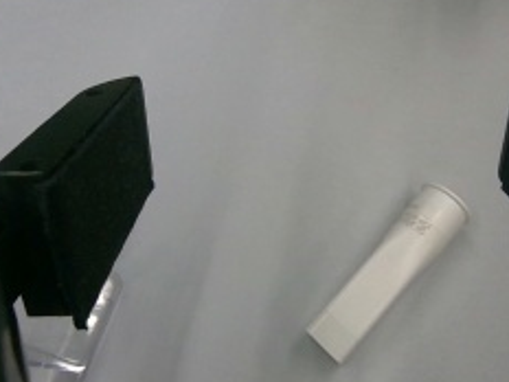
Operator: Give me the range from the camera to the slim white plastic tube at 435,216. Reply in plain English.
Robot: That's 21.4 cm.
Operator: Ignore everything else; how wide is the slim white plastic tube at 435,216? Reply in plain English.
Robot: About 1.8 cm.
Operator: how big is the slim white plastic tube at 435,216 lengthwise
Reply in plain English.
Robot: Roughly 8.7 cm.
